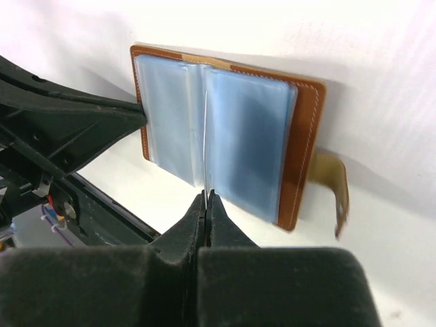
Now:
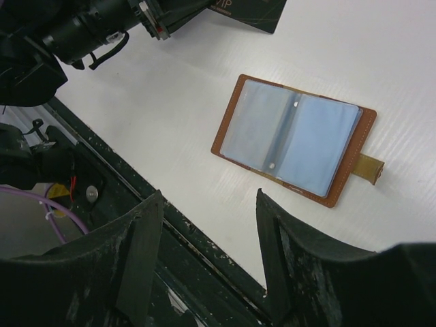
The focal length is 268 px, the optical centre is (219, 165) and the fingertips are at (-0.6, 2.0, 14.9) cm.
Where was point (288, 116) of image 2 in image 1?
[201, 109]
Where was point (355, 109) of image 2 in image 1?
[284, 88]
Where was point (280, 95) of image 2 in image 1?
[180, 76]
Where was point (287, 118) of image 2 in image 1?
[200, 111]
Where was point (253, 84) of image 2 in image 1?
[144, 62]
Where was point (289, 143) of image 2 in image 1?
[213, 148]
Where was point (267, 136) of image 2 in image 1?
[187, 139]
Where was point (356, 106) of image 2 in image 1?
[284, 82]
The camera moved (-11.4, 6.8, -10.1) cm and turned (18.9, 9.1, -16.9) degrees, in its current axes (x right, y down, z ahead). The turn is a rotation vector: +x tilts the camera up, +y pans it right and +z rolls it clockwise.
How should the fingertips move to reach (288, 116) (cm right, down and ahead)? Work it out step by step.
Match in image 1: (201, 109)
Lens distortion: small
With the camera's turn undone = (201, 109) rotated by (-18.9, -9.1, 16.9) degrees = (163, 188)
Shift in x = 163 - 288 = -125 px
Pixels from centre = 163 - 219 = -56 px
Depth = (focal length * move right - pixels from centre * move ahead) / shift = (268 * (-11.4) - (-56) * (-10.1)) / (-125) = (-3055.2 - 565.6) / (-125) = -3620.8 / (-125) = 29.0 cm
Right of the camera = (x - centre x) * depth / focal length = (288 - 219) * 29.0 / 268 = 7.5 cm
Down from the camera = (y - centre y) * depth / focal length = (116 - 165) * 29.0 / 268 = -5.3 cm
Offset = (right, down, depth) - fingertips = (7.5, -5.3, 29.0) - (-0.6, 2.0, 14.9) = (8.1, -7.3, 14.1) cm
Is that point where the fingertips would close? no
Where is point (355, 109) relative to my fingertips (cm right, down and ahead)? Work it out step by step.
Match in image 1: (284, 88)
Lens distortion: small
With the camera's turn undone = (284, 88) rotated by (-18.9, -9.1, 16.9) degrees = (245, 193)
Shift in x = 245 - 355 = -110 px
Pixels from centre = 245 - 219 = 26 px
Depth = (focal length * move right - pixels from centre * move ahead) / shift = (268 * (-11.4) - 26 * (-10.1)) / (-110) = (-3055.2 - (-262.6)) / (-110) = -2792.6 / (-110) = 25.4 cm
Right of the camera: about 13.0 cm
Down from the camera: about -5.3 cm
Offset = (right, down, depth) - fingertips = (13.0, -5.3, 25.4) - (-0.6, 2.0, 14.9) = (13.6, -7.3, 10.5) cm
Is that point where the fingertips would close? no
